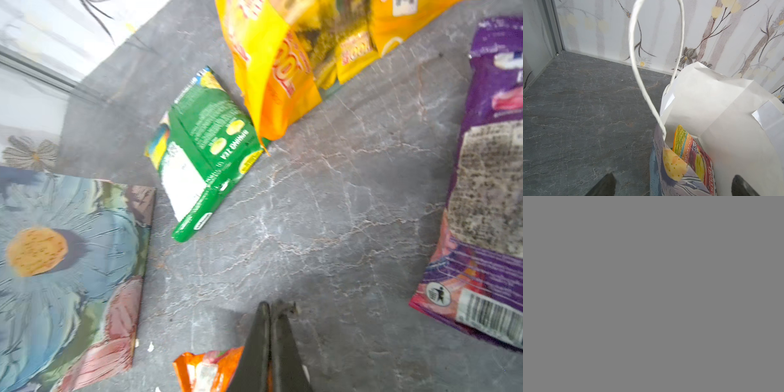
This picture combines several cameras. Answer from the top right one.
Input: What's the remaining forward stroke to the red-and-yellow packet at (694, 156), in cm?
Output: 13.2 cm
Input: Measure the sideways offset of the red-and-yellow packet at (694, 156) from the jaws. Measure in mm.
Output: Right by 42 mm
